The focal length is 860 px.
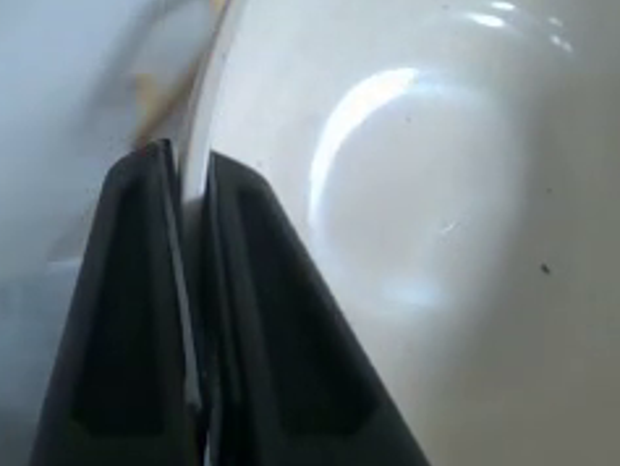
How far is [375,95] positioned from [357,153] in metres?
0.011

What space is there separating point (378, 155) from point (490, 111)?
0.025 m

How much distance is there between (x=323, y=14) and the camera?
0.479ft

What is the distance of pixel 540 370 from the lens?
7.07 inches

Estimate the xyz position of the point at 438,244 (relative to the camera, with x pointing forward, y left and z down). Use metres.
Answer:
(0.176, -0.024, 0.002)

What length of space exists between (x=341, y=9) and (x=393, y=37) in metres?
0.017

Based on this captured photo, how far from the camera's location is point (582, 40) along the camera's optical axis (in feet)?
0.581

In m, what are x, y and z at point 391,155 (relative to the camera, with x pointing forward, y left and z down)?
(0.170, -0.015, -0.015)

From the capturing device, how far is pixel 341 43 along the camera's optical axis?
0.154 metres

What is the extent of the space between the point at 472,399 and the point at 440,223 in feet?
0.113

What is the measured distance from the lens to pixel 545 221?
0.599ft

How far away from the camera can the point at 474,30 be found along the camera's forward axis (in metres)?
0.170

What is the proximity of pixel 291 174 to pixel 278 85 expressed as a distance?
0.065 feet

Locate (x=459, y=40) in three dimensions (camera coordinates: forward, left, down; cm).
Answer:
(17.0, -2.7, -3.6)

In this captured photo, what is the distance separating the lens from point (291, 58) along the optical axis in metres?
0.145

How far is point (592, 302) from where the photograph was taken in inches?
7.22

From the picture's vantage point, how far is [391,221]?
17.1 cm

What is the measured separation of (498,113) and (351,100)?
0.032m
